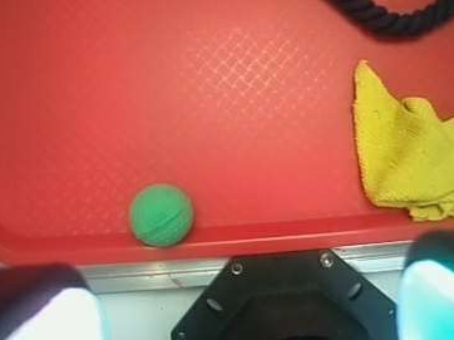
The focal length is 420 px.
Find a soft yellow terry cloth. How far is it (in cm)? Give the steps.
Pixel: (424, 154)
Edge pixels: (399, 208), (442, 120)
Size in pixels = √((442 − 399)² + (208 − 120)²) = 98 px
Physical size ≈ 6.5 cm
Depth = focal length × physical size / size in pixels = 420 × 6.5 / 98 = 27.9 cm
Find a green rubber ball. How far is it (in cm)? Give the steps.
Pixel: (162, 216)
Edge pixels: (129, 216), (193, 216)
Size in pixels = 193 − 129 = 64 px
Physical size ≈ 3.9 cm
Depth = focal length × physical size / size in pixels = 420 × 3.9 / 64 = 25.6 cm
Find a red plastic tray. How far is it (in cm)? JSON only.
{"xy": [77, 64], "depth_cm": 29.2}
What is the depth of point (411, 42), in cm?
30.3
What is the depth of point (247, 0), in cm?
29.9
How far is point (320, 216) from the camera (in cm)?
29.2
